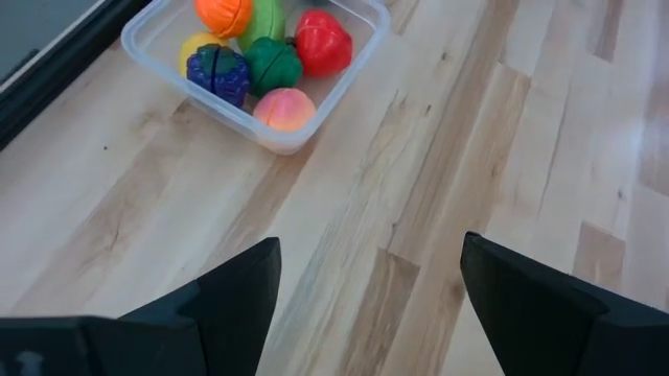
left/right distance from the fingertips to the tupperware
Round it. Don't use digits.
Left by fifteen centimetres.
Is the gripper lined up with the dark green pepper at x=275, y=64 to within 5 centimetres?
No.
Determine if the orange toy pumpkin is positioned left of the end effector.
Yes.
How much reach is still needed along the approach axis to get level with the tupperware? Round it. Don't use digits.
Twenty-one centimetres.
